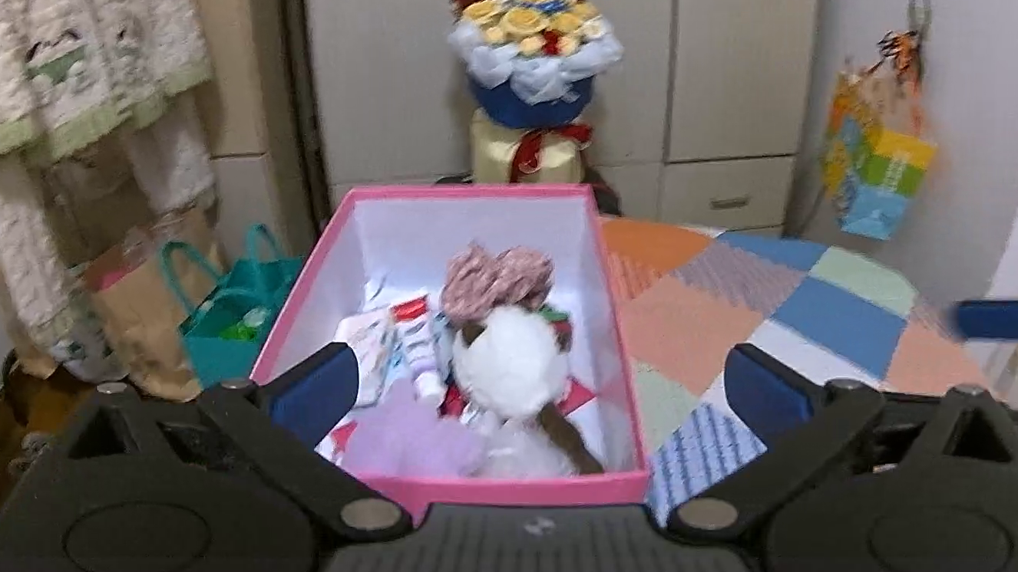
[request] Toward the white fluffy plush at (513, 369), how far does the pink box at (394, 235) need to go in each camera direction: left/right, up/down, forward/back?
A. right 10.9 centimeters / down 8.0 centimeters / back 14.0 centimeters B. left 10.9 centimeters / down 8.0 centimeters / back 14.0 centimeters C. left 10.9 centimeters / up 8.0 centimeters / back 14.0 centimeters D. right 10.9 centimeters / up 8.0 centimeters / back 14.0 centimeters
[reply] A
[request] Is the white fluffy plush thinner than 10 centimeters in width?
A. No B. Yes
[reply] B
